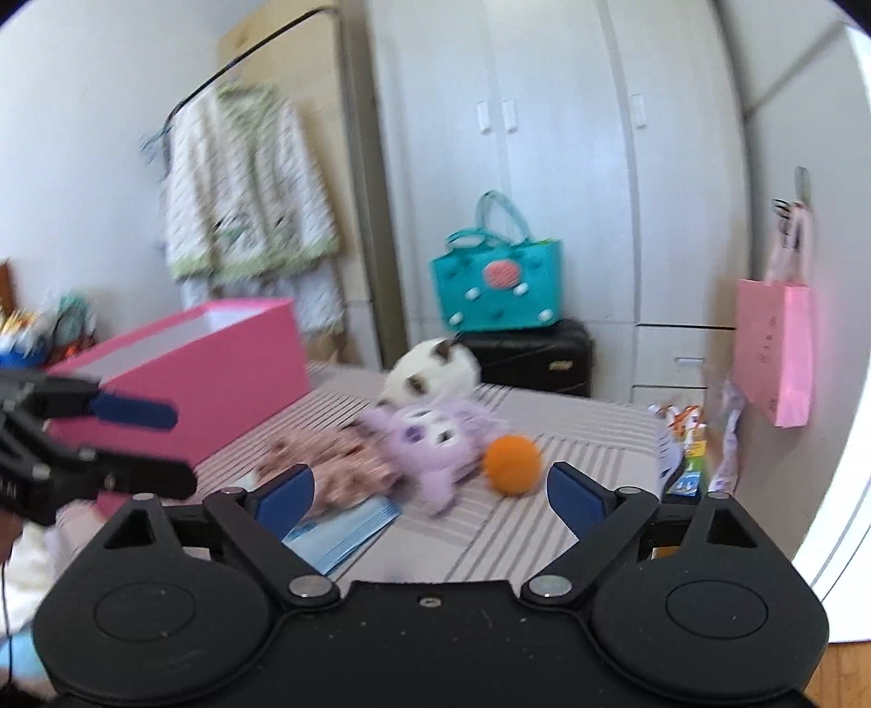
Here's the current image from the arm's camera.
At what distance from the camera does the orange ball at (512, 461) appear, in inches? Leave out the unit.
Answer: 10.1
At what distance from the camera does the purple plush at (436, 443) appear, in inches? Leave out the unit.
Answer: 11.0
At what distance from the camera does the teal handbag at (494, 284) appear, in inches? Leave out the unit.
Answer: 36.7
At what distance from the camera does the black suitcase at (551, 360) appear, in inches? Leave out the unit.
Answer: 36.5
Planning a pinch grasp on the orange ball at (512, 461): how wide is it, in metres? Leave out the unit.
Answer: 0.038
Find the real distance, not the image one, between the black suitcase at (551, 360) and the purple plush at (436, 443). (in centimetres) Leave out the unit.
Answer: 71.3
